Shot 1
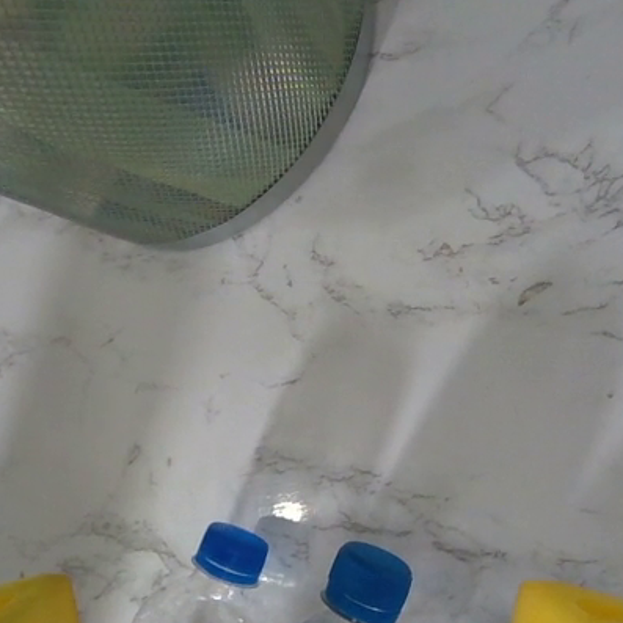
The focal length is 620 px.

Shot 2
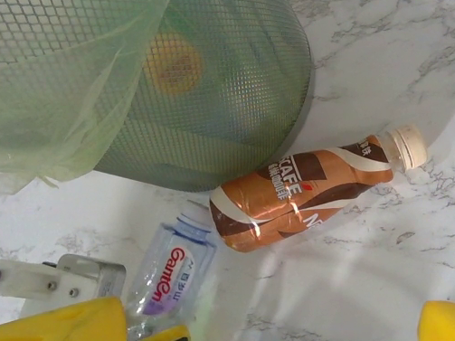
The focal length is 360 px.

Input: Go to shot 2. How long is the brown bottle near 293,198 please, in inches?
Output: Estimated 6.4 in.
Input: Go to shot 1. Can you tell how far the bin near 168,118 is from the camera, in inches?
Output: I'd say 9.3 in.
